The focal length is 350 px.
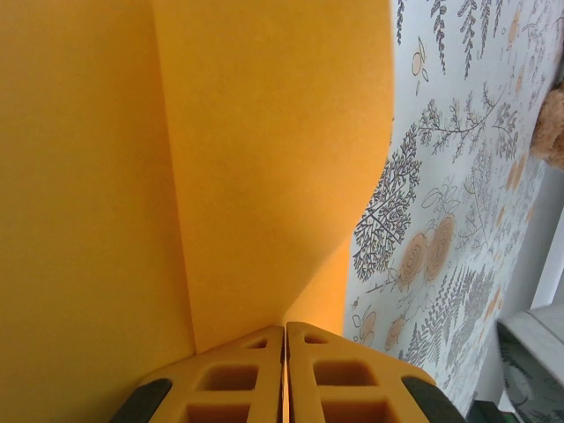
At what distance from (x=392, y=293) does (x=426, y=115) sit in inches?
3.08

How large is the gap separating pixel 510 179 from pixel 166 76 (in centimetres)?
35.0

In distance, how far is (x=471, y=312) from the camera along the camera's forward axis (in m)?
0.345

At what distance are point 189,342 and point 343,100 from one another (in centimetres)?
6.4

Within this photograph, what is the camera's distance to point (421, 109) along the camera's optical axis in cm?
12.9

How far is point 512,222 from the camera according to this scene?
0.404 meters

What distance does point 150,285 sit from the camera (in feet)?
0.203

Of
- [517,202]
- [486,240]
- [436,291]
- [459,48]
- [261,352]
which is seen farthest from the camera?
[517,202]

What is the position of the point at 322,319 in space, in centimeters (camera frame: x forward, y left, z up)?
(10.9, -1.4, -3.4)

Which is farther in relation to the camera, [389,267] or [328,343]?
[389,267]

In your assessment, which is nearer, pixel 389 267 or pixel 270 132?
pixel 270 132

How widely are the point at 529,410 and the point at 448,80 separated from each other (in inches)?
5.08

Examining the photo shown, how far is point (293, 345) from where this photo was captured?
3.01 inches

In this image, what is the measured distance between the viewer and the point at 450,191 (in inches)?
7.28

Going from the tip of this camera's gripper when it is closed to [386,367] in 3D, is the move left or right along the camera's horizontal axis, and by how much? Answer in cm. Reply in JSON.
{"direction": "right", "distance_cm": 1.9}

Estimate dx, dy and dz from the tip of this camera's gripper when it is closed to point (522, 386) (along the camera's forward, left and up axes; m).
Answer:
(0.028, -0.085, -0.027)

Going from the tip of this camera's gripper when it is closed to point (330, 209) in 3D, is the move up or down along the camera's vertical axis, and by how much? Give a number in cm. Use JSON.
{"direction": "up", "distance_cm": 3.5}

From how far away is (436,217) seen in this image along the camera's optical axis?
0.584 ft

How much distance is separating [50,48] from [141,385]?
0.182 feet

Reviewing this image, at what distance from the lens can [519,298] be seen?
62.1 cm

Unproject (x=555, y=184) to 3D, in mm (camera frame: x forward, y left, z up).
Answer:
(575, -465, 45)

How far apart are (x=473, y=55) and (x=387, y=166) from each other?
8.4cm

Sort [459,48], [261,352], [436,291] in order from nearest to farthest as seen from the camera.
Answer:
[261,352] < [459,48] < [436,291]

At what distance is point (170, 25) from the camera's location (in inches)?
2.05

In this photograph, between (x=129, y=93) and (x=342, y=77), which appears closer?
(x=129, y=93)

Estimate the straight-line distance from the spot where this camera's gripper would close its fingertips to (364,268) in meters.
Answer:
0.048

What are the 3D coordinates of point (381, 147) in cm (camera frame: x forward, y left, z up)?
(9.6, -2.9, 1.8)
